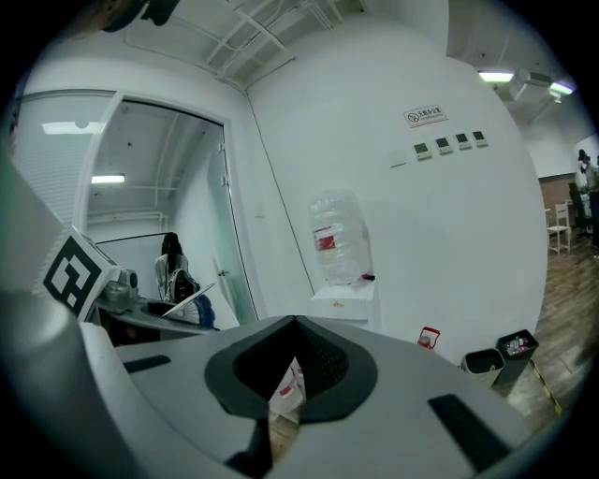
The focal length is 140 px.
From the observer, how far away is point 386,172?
685 mm

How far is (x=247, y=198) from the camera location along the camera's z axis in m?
1.081

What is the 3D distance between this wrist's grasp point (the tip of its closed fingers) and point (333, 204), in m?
0.596

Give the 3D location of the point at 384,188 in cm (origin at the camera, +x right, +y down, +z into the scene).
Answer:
(48.6, -30.2, 70.5)

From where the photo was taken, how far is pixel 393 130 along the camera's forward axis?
2.012 feet

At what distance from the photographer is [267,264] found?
1.102 meters

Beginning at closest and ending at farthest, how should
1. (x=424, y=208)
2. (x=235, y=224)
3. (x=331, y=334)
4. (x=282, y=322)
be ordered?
1. (x=331, y=334)
2. (x=282, y=322)
3. (x=424, y=208)
4. (x=235, y=224)

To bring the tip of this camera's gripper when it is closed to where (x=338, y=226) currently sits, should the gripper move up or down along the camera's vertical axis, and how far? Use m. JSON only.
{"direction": "up", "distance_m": 0.120}

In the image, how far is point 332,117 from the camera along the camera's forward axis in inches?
30.97

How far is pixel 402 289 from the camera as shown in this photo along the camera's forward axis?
0.694m

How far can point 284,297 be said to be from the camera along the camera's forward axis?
1.169m

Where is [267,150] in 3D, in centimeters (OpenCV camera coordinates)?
(-27.9, -81.7, 111.7)

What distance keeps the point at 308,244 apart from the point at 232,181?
0.769 m

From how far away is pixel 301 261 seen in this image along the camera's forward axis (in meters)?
1.038

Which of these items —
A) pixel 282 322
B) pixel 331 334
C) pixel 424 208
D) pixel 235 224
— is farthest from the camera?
pixel 235 224

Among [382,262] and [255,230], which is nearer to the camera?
[382,262]

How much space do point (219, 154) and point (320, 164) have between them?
3.016 feet

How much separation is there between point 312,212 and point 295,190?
15.13 inches

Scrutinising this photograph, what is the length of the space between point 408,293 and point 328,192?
0.736 meters

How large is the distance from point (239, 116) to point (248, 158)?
565 mm

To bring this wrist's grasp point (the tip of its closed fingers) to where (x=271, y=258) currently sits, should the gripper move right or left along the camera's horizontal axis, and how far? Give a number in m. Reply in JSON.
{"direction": "left", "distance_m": 0.212}

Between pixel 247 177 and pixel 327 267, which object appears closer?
pixel 327 267

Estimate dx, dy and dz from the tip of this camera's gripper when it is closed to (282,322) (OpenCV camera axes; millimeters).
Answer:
(-5, 4, -14)

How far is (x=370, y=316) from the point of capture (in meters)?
0.547

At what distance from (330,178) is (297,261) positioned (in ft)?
2.091

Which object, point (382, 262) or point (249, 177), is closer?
point (382, 262)

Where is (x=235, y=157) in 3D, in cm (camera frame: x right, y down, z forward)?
(-54.1, -72.2, 105.1)
